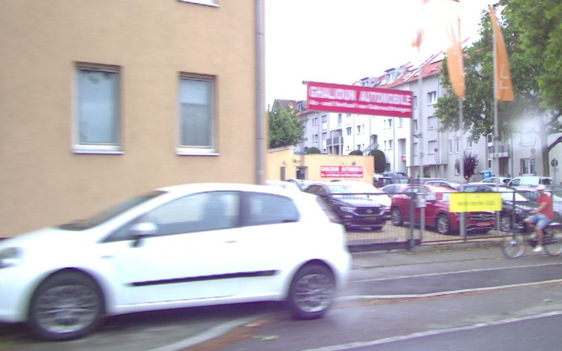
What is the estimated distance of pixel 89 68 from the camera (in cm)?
1090

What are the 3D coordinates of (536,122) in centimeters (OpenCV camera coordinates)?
(1909, -382, 3769)

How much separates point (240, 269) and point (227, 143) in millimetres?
6024

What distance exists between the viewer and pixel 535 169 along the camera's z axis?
145 feet

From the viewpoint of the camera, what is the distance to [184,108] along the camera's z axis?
38.0 ft

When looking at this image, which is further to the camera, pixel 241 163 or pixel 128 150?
pixel 241 163

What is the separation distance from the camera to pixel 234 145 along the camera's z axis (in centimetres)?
1157

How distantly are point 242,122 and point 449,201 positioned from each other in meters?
6.18

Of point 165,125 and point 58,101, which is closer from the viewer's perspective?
point 58,101

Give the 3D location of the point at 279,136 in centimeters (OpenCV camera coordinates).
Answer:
(-9, -423, 6072)

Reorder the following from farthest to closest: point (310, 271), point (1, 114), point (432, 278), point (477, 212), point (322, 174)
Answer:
1. point (322, 174)
2. point (477, 212)
3. point (1, 114)
4. point (432, 278)
5. point (310, 271)

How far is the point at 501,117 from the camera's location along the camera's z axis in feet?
139

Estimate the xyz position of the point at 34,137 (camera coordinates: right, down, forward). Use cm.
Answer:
(-433, -65, 1020)

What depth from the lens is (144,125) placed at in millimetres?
10934

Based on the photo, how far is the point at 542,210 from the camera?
12.4 meters

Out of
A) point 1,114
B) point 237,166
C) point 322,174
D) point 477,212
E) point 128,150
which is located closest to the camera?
point 1,114

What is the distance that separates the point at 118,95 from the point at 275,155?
23.0 meters

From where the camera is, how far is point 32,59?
401 inches

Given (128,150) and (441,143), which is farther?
(441,143)

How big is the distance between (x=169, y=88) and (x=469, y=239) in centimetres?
883

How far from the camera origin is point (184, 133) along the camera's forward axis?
11.5 metres

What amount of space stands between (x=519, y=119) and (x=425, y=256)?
3255 cm

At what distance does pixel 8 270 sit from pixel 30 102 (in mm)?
5870
